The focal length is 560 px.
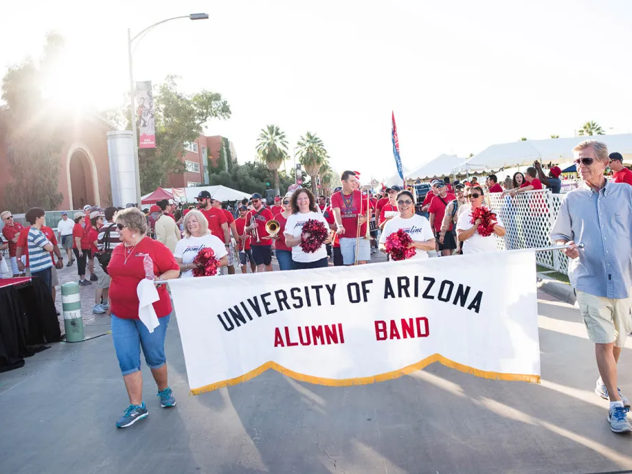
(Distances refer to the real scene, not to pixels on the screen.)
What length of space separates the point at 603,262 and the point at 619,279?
0.53 ft

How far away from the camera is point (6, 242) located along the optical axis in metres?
12.5

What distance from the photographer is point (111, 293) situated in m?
4.87

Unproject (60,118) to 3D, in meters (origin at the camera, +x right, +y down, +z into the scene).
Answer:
(-17.11, -7.92, 37.51)

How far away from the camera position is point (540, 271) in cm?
1194

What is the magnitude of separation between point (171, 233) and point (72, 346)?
2792mm

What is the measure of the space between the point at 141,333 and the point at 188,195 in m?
37.5

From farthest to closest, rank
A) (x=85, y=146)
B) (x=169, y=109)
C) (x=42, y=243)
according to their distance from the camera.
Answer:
(x=169, y=109) > (x=85, y=146) > (x=42, y=243)

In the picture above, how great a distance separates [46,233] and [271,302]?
8430 mm

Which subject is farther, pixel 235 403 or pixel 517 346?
pixel 235 403

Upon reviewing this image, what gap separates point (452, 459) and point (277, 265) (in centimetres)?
1457

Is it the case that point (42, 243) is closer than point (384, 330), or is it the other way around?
point (384, 330)

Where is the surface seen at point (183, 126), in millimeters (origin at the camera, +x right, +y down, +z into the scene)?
(-11869, -9940, 50248)

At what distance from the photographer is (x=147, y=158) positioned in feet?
161

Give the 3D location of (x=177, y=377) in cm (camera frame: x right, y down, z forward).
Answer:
(-155, 158, 627)

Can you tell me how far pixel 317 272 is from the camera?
422cm

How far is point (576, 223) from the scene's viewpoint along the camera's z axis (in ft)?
14.2

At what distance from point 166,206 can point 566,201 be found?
8340 millimetres

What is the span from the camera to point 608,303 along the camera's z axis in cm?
414

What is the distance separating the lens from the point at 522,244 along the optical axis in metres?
14.1

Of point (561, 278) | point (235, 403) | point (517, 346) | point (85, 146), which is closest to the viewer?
point (517, 346)

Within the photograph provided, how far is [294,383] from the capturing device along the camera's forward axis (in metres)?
5.79

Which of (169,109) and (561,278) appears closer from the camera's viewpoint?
(561,278)
